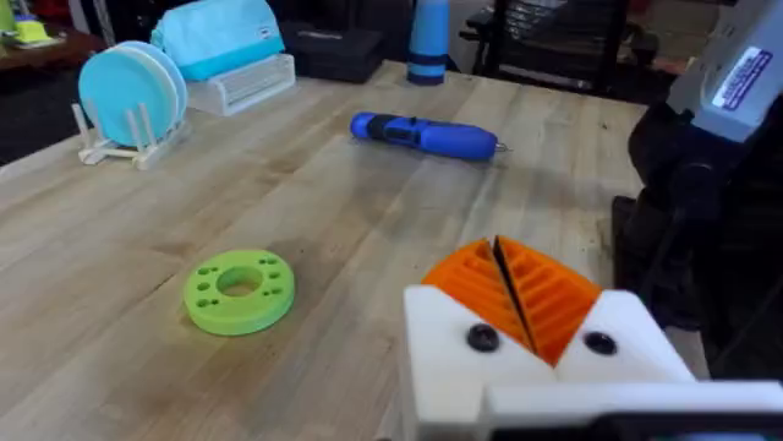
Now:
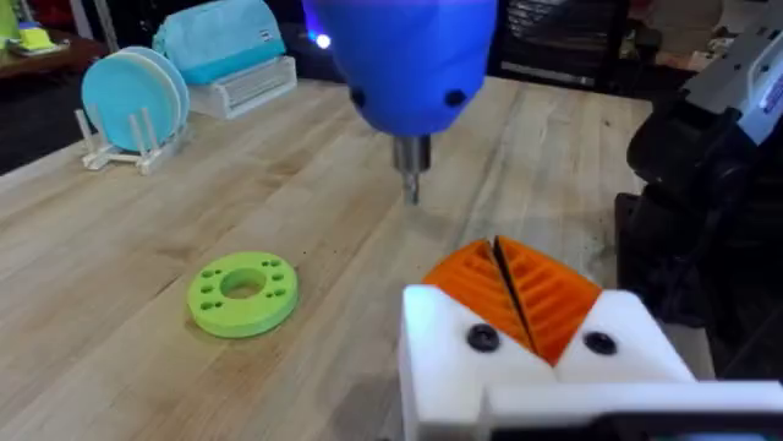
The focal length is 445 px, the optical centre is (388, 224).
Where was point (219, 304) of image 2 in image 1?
[215, 301]
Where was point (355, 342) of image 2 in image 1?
[352, 341]
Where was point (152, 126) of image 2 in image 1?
[149, 122]
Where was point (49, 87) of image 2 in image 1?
[44, 81]
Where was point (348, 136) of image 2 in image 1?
[345, 135]
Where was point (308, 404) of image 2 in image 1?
[305, 403]
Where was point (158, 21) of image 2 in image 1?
[157, 16]
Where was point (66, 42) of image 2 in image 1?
[63, 36]
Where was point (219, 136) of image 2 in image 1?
[217, 133]
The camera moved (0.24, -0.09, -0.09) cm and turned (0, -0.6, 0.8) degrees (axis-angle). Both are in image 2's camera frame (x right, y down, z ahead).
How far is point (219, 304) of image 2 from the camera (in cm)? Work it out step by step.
Match in image 1: (215, 301)
Lens distortion: small
With the camera's turn undone = (215, 301) rotated by (0, 0.6, -0.8) degrees = (221, 303)
Shift in x = 221 − 219 = 2 px, too small to triangulate
Depth ≈ 36.3 cm
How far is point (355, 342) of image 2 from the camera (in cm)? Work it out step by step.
Match in image 1: (352, 341)
Lens distortion: small
With the camera's turn undone = (352, 341) rotated by (0, 0.6, -0.8) degrees = (358, 341)
Shift in x = 358 − 355 = 3 px, too small to triangulate
Depth ≈ 36.0 cm
